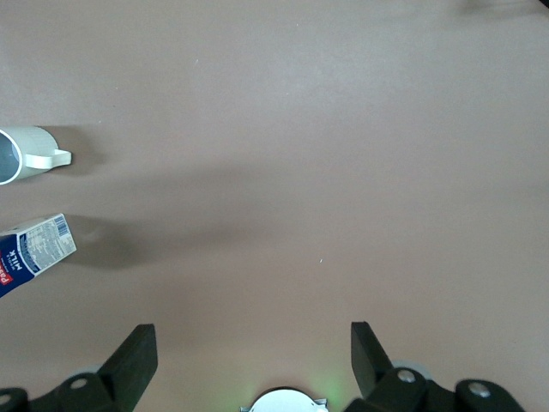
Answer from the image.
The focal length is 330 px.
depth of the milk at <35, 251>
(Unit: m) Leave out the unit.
0.490

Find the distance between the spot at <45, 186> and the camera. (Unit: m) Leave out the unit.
0.564

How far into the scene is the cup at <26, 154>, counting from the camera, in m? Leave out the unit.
0.464

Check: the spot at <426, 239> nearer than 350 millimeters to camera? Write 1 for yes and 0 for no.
0

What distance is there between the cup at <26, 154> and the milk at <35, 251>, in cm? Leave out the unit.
14.3

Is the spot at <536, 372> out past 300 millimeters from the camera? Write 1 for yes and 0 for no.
1

